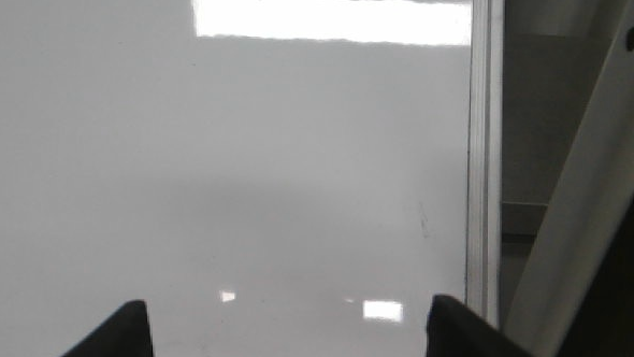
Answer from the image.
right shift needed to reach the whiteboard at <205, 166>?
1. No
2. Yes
1
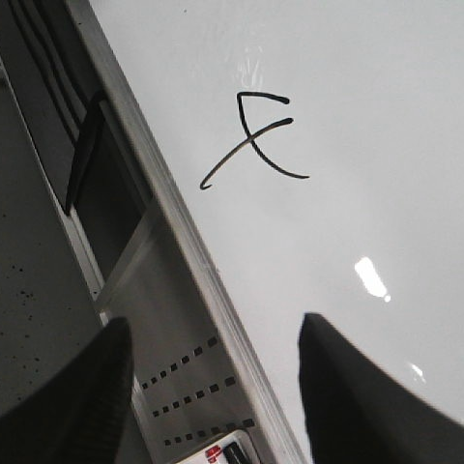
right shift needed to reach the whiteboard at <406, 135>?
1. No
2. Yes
2
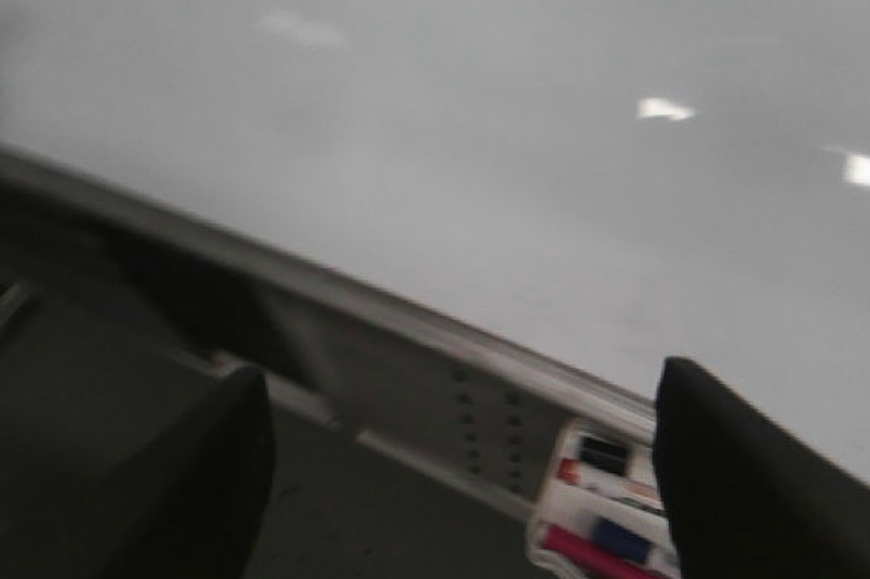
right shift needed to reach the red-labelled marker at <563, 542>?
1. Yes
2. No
1
